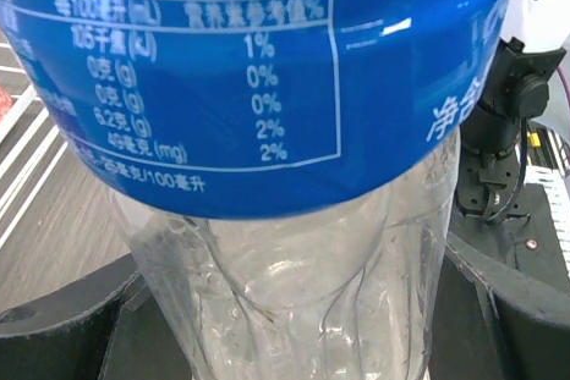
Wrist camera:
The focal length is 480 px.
Looking at this frame, how far are the fingertips from the blue wrap label?
Answer: The blue wrap label is 10.6 cm away.
